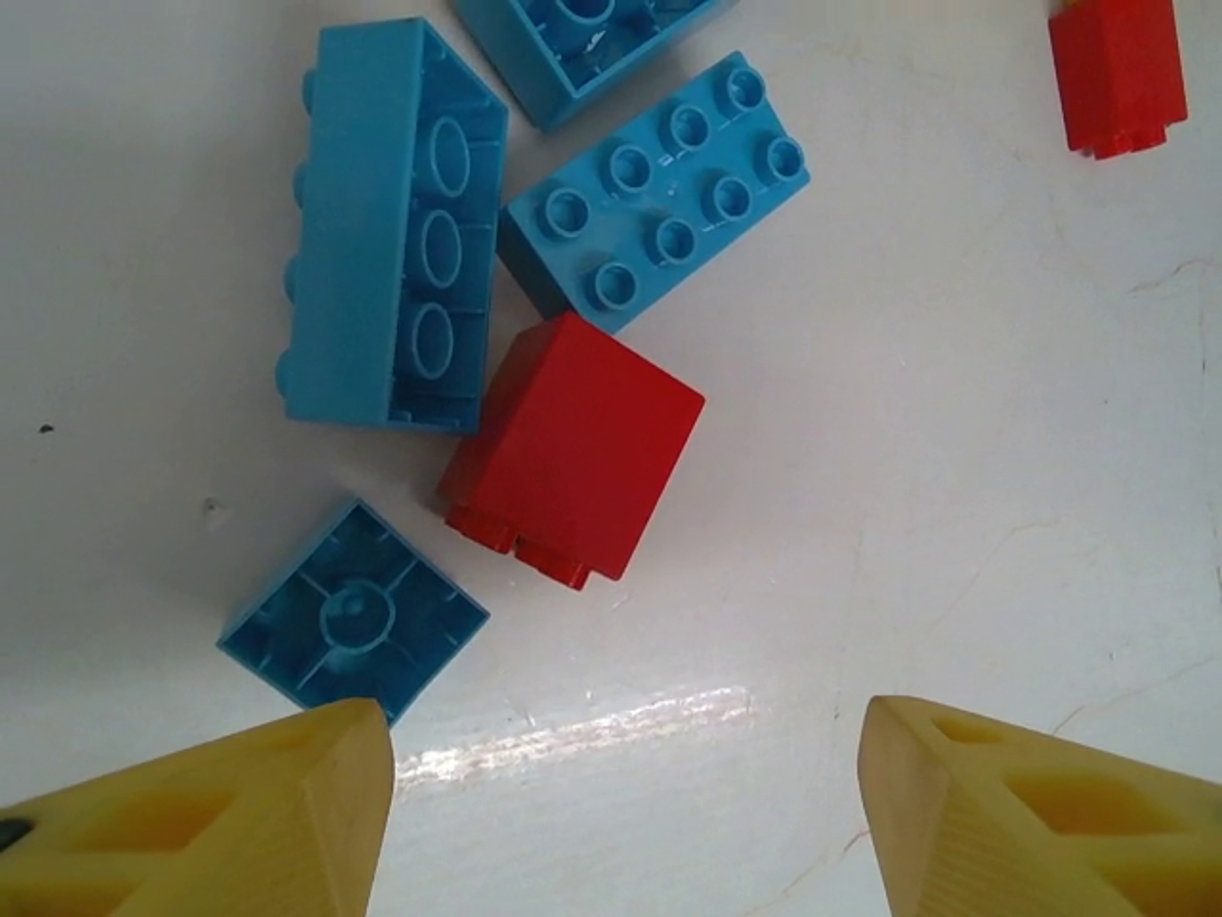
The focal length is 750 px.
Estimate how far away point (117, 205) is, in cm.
13.0
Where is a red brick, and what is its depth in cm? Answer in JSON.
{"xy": [575, 449], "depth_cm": 13.2}
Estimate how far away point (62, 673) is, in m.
0.129
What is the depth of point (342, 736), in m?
0.081
